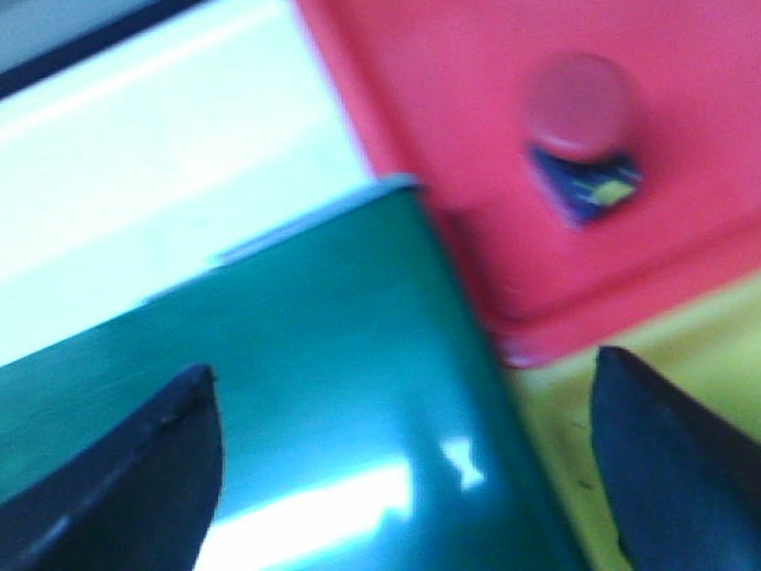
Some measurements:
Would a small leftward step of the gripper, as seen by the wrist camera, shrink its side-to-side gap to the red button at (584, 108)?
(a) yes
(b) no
b
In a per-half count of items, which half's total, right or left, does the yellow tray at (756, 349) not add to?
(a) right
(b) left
b
